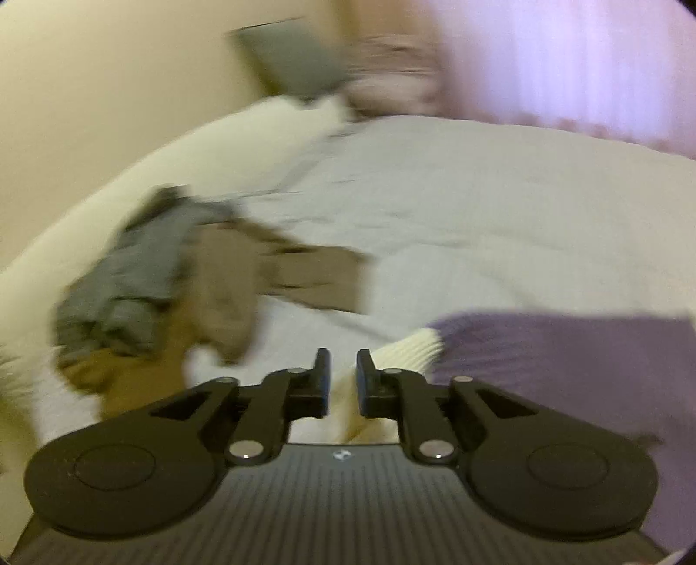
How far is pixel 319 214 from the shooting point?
645 mm

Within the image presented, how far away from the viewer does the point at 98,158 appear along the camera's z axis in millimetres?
597

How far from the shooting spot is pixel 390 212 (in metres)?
0.64

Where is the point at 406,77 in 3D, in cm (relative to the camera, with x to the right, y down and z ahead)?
(29.1, -91.7, 124.8)

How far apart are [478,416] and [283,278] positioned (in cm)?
40.9

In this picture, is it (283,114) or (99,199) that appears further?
(283,114)

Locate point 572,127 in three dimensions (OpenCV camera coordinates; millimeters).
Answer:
(1149, -752, 1182)

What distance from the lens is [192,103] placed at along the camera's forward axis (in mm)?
811

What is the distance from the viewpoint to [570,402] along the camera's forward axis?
282 millimetres

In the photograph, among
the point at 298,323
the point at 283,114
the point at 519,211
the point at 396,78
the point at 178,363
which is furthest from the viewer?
the point at 396,78

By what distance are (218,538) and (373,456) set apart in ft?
0.12

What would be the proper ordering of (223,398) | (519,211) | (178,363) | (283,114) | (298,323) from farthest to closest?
(283,114)
(519,211)
(298,323)
(178,363)
(223,398)

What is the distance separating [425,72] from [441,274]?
1256mm

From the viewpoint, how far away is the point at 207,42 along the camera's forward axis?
2.557 ft

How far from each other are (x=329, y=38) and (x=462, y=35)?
653 millimetres

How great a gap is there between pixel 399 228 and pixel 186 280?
0.39 meters

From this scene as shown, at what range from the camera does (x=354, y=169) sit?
82.8 cm

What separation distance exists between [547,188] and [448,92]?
1046 millimetres

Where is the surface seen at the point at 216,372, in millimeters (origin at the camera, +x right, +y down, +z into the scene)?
(-144, 108, 342)

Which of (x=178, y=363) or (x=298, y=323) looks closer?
(x=178, y=363)

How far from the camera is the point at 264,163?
2.843 feet

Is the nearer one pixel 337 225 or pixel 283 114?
pixel 337 225

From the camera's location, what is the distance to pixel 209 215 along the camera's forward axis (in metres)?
0.46
